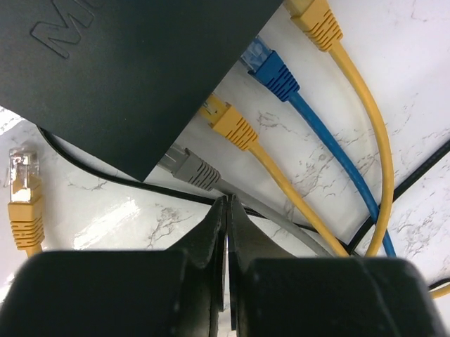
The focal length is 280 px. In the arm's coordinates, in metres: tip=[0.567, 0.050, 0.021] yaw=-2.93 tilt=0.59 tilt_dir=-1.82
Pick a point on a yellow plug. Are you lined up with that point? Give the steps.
Yellow plug: at (25, 207)
Going straight down, the gripper lands at: (223, 199)
Error right in the picture ≈ -0.091 m
Error up in the picture ≈ 0.013 m, ignoring height (the point only appears below the landing spot because of the viewpoint)
Picture right, in the arm's axes = (cos(yaw), sin(yaw)) = (cos(-2.93), sin(-2.93)) = (-0.978, -0.210)
Picture up, in the arm's axes = (-sin(yaw), cos(yaw)) = (0.210, -0.978)
Move = error right · picture right + error up · picture up = -0.091 · (-0.978, -0.210) + 0.013 · (0.210, -0.978) = (0.092, 0.006) m
New position = tip + move = (0.567, 0.050) + (0.092, 0.006) = (0.659, 0.056) m
Distance to move = √(0.092² + 0.006²) = 0.092 m
Lined up (within 0.02 m)? 0.092 ≥ 0.02, so no
